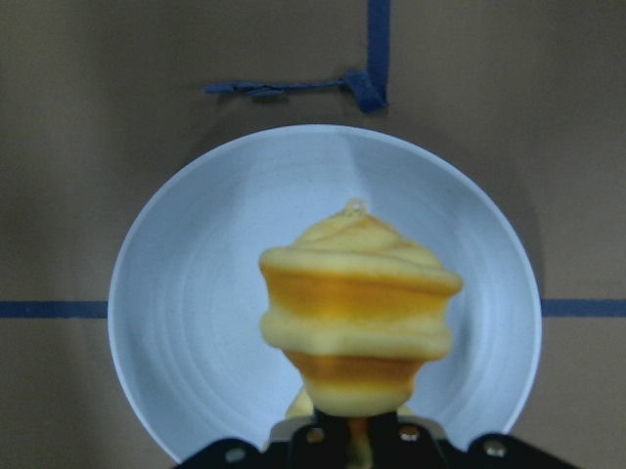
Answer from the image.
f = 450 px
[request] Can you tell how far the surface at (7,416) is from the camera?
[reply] 267 millimetres
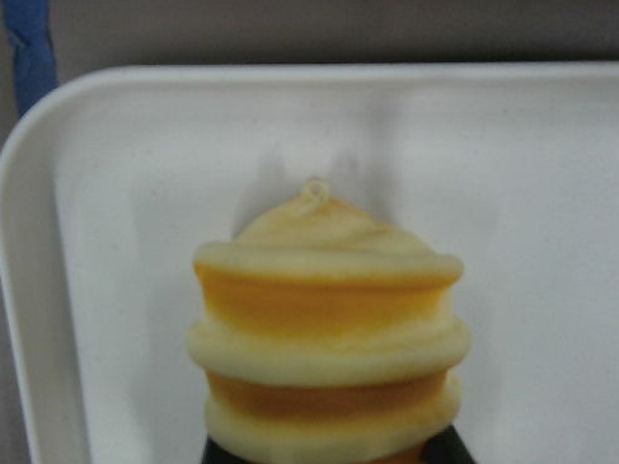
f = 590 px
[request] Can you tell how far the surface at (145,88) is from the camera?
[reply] 129 millimetres
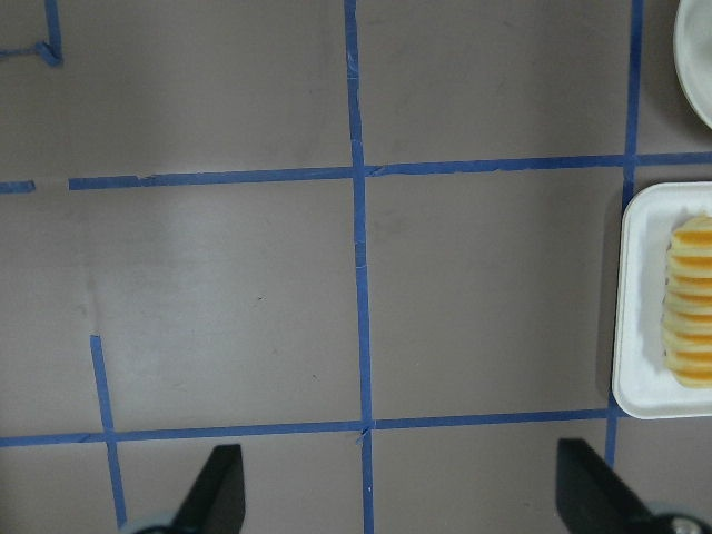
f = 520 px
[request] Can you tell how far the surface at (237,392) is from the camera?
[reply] 488 millimetres
